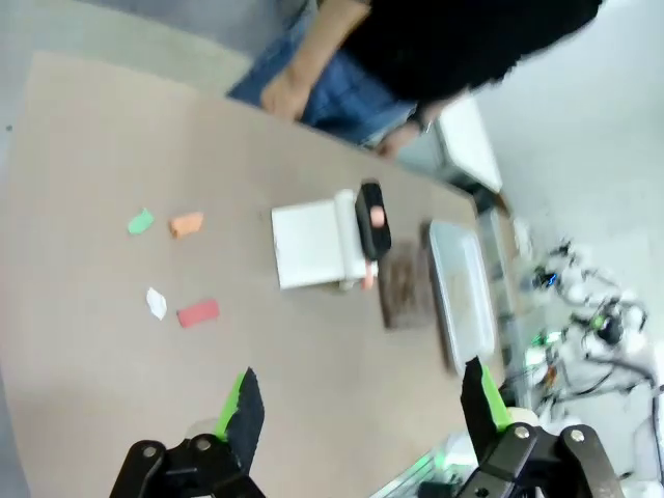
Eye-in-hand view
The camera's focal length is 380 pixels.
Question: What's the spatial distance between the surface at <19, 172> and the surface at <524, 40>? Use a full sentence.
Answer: Between the surface at <19, 172> and the surface at <524, 40>, the distance is 77.4 cm.

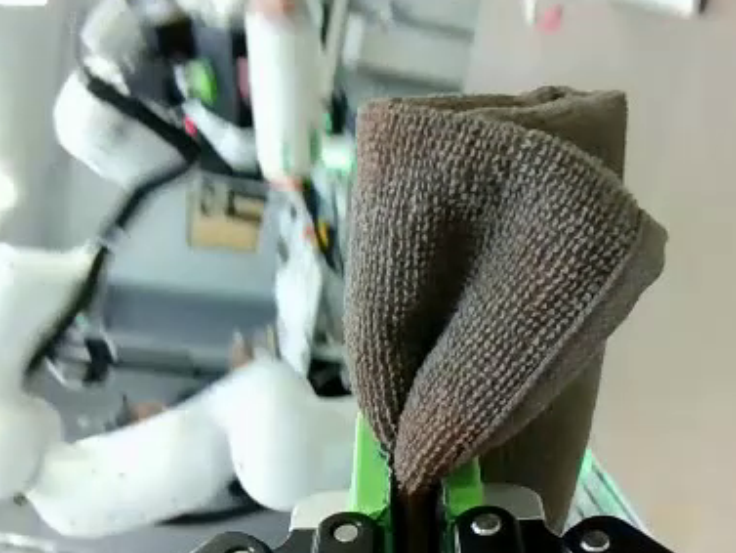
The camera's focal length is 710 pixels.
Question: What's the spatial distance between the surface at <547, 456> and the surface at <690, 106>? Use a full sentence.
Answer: Between the surface at <547, 456> and the surface at <690, 106>, the distance is 38.3 cm.

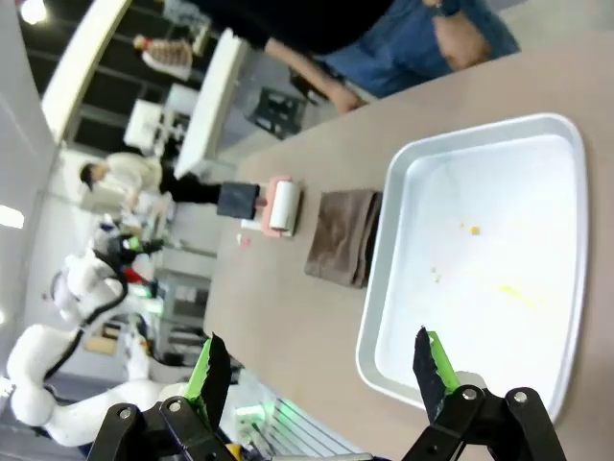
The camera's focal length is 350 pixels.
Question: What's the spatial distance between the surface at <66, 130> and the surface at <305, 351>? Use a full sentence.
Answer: Between the surface at <66, 130> and the surface at <305, 351>, the distance is 540.5 cm.

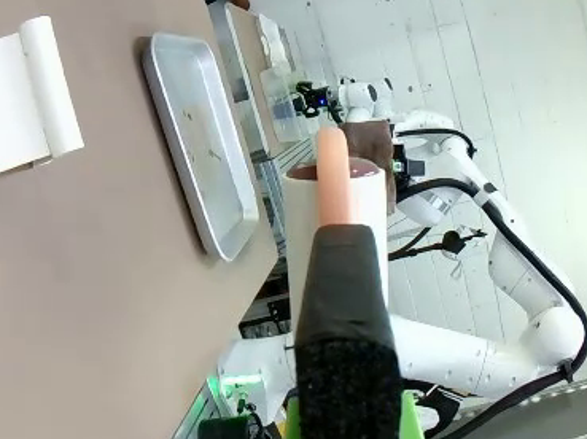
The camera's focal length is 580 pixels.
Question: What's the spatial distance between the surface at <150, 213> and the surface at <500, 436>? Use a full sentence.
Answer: Between the surface at <150, 213> and the surface at <500, 436>, the distance is 385.0 cm.

